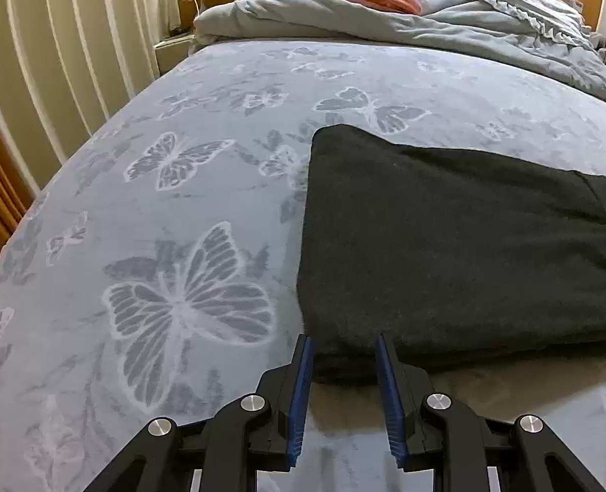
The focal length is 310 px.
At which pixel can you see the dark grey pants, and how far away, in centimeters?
(469,251), 18.7 centimeters

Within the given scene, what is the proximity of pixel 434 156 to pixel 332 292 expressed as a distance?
172mm

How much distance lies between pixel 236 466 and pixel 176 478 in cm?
2.1

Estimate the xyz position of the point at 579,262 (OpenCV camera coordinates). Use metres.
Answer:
(0.209, 0.009, 0.166)

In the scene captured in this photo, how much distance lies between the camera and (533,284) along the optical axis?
0.526 ft

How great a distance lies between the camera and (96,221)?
11.58 inches

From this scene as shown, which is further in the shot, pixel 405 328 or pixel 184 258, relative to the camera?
pixel 184 258

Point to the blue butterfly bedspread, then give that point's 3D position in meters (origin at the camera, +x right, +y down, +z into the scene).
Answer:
(180, 211), at (-0.120, -0.035, 0.285)

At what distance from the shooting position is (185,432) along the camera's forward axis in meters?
0.07

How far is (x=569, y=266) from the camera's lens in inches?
6.53

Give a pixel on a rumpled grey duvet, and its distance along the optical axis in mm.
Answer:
[440,27], 723 mm

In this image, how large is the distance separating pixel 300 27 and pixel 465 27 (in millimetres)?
561

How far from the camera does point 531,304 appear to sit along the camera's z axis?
0.490ft

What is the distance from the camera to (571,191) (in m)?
0.21

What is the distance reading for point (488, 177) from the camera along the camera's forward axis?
9.32 inches

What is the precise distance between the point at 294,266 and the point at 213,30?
1052 mm

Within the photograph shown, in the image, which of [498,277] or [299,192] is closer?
[498,277]

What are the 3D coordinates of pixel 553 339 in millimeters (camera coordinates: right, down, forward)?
(145, 54, 132)

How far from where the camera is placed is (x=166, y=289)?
0.742 feet

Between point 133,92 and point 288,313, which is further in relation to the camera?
point 133,92
